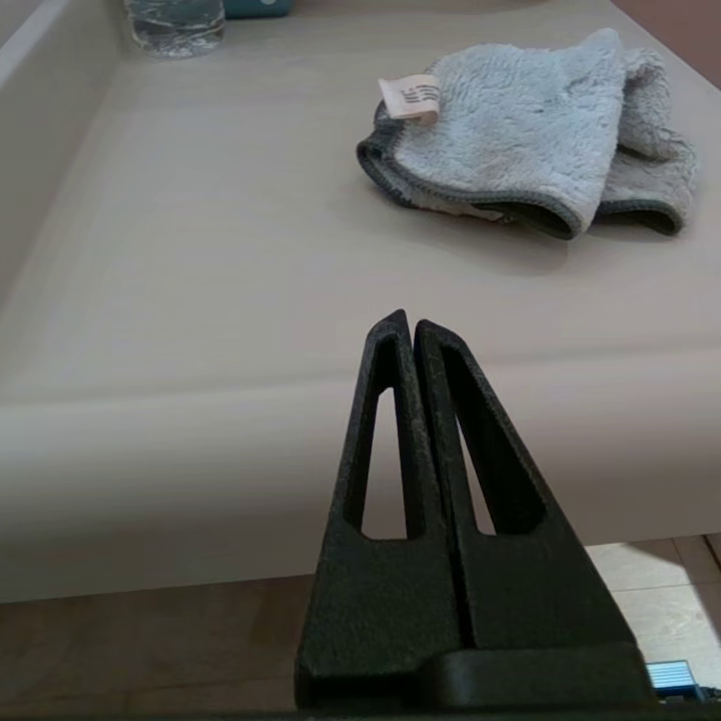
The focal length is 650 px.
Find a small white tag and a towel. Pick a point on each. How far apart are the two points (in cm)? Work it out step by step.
Small white tag: pixel (411, 93), depth ≈ 26.1 cm
Towel: pixel (549, 151), depth ≈ 25.6 cm
Gap in the image plane ≈ 6.0 cm
Depth gap = 26.1 − 25.6 = 0.5 cm
Straight-line distance = √(gap in the image plane² + depth gap²) = √(6.0² + 0.5²) = 6.0 cm
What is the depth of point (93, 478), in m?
0.198
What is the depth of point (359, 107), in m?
0.368
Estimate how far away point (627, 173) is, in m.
0.288
